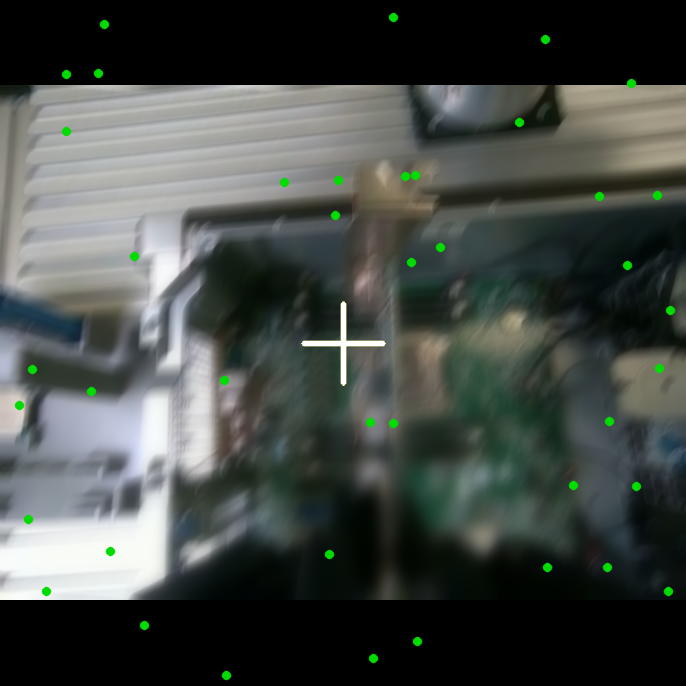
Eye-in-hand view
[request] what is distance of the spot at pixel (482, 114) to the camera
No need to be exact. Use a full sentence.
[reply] The estimated depth of the spot at pixel (482, 114) from the camera is 0.45 meters.
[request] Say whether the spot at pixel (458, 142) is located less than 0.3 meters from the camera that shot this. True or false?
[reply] False.
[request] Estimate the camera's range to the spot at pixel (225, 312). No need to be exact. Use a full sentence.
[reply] The distance from the camera to the spot at pixel (225, 312) is 0.36 meters.
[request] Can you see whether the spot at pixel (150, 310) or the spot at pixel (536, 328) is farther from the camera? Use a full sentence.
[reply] Of the spot at pixel (150, 310) and the spot at pixel (536, 328), the one farther from the camera is the spot at pixel (536, 328).
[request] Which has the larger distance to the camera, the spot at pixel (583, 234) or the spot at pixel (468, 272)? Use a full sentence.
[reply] Of the spot at pixel (583, 234) and the spot at pixel (468, 272), the one with the larger depth is the spot at pixel (468, 272).
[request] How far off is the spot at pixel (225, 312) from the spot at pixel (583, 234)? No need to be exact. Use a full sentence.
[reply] Measured in 3D, the distance from the spot at pixel (583, 234) to the spot at pixel (225, 312) is 0.29 meters.
